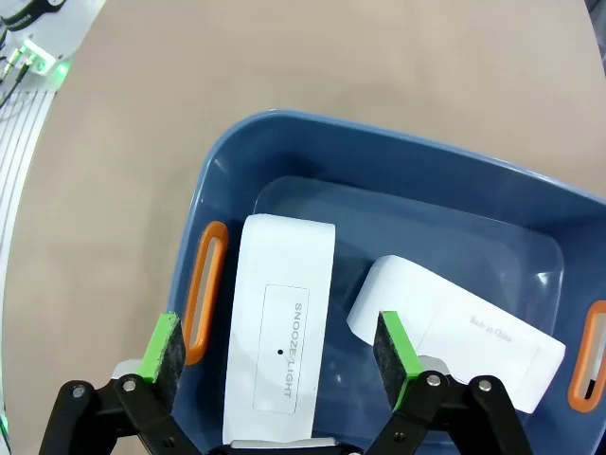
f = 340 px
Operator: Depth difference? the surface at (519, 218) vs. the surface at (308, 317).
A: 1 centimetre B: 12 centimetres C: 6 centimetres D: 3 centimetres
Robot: C: 6 centimetres
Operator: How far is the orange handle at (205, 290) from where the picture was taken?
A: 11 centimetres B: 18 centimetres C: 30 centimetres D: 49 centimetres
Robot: B: 18 centimetres
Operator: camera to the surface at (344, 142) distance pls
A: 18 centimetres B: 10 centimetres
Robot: A: 18 centimetres
